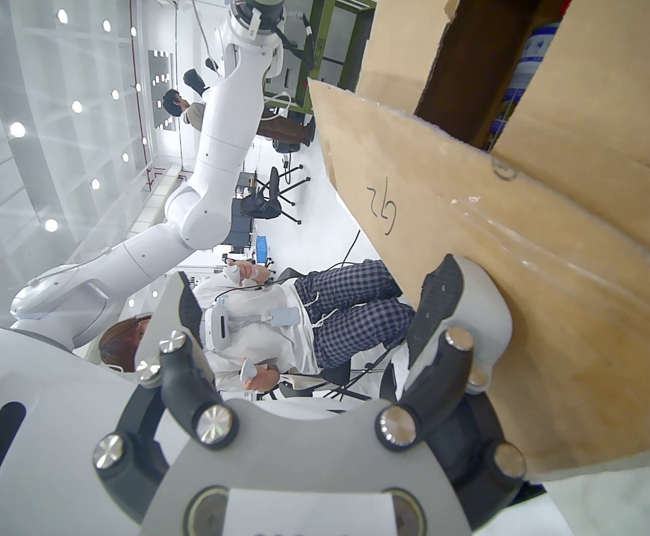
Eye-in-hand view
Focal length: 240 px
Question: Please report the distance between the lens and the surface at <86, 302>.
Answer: 15.7 in.

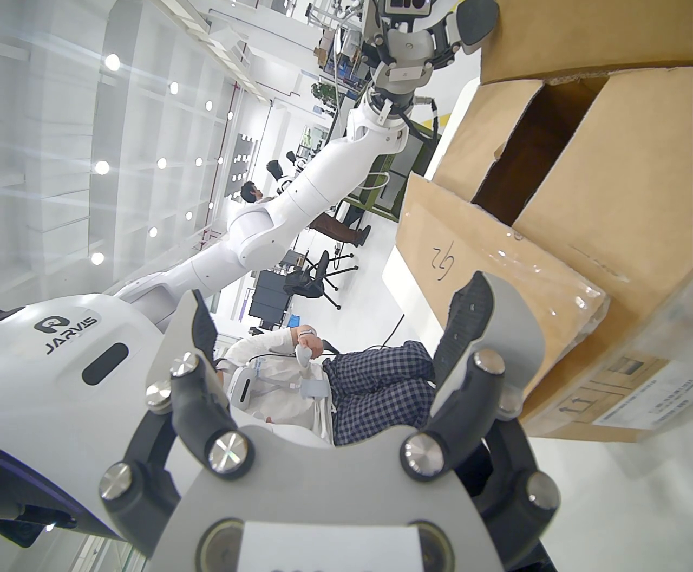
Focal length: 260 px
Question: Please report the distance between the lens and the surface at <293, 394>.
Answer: 37.8 in.

